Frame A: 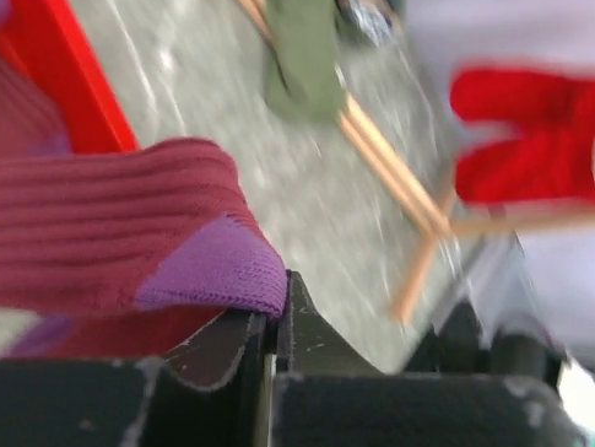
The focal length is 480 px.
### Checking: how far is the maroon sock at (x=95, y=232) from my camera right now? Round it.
Approx. 0.13 meters

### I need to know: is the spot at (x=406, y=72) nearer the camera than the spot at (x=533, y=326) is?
Yes

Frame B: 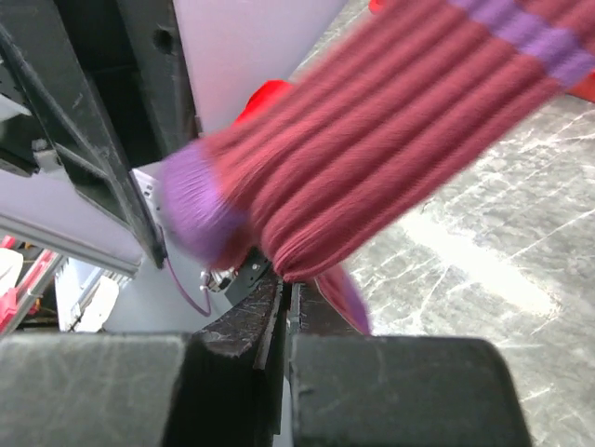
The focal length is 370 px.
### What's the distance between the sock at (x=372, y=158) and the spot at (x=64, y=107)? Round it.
Approx. 0.11 meters

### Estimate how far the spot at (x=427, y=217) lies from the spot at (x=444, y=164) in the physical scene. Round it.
Approx. 0.41 meters

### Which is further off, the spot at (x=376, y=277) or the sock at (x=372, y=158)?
The spot at (x=376, y=277)

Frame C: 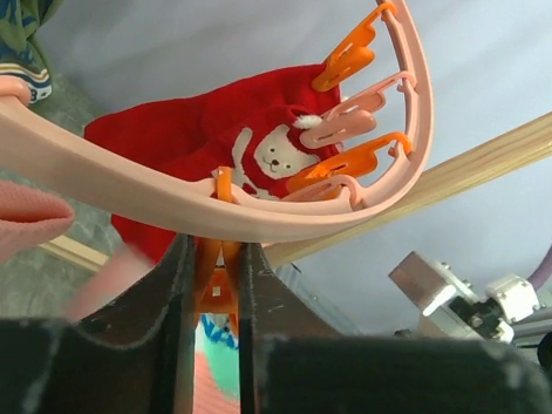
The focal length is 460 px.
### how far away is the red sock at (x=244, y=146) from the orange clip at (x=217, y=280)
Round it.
Approx. 0.20 meters

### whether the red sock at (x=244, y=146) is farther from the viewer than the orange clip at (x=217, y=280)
Yes

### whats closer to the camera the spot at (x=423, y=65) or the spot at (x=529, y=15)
The spot at (x=423, y=65)

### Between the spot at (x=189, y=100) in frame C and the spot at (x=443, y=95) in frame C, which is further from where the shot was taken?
The spot at (x=443, y=95) in frame C

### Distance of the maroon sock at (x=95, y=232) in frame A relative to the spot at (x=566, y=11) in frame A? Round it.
Approx. 0.61 meters

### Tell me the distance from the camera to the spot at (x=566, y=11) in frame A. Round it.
Approx. 0.55 meters

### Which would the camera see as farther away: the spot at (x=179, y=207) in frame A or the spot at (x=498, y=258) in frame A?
The spot at (x=498, y=258) in frame A

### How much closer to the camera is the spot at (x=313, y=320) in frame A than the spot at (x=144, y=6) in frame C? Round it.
0.41 meters

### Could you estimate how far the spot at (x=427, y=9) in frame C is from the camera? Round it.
Approx. 0.47 meters

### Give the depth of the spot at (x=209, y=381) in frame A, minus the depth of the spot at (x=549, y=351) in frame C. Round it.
-0.23 meters

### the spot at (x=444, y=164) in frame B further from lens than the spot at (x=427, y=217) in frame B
No

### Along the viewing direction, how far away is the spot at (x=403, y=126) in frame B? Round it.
Approx. 0.11 meters

